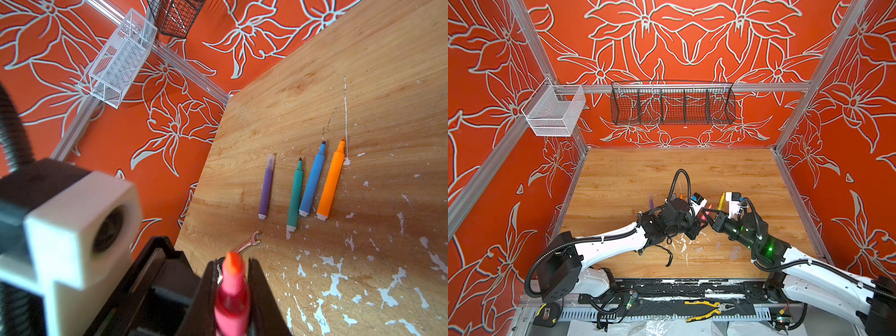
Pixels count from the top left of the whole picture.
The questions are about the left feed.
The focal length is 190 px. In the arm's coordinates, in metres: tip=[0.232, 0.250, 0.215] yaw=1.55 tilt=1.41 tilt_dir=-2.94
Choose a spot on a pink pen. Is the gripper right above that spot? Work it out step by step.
Pink pen: pixel (232, 293)
Where the gripper would land: (231, 269)
Gap right in the picture ≈ 0.017 m
Gap up in the picture ≈ -0.015 m
Picture right, in the arm's axes = (cos(yaw), sin(yaw)) = (cos(1.55), sin(1.55)) = (0.021, 1.000)
Picture up, in the arm's axes = (-sin(yaw), cos(yaw)) = (-1.000, 0.021)
Move = gap right × picture right + gap up × picture up = 0.017 × (0.021, 1.000) + (-0.015) × (-1.000, 0.021) = (0.015, 0.017) m
Goal = tip + move = (0.232, 0.250) + (0.015, 0.017) = (0.247, 0.267) m
Distance to move = √(0.015² + 0.017²) = 0.023 m
Lined up (within 0.02 m)? 0.023 ≥ 0.02, so no
